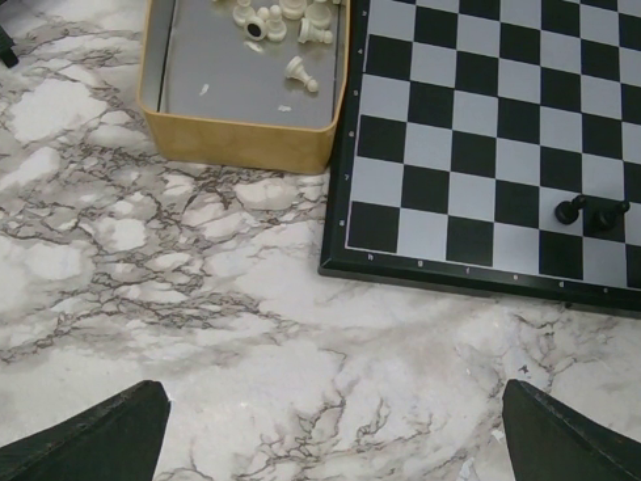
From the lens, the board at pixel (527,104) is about 399 millimetres away.
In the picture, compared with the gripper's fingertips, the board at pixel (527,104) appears higher.
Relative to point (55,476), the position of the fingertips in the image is higher.
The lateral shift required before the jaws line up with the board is 127 millimetres to the right.
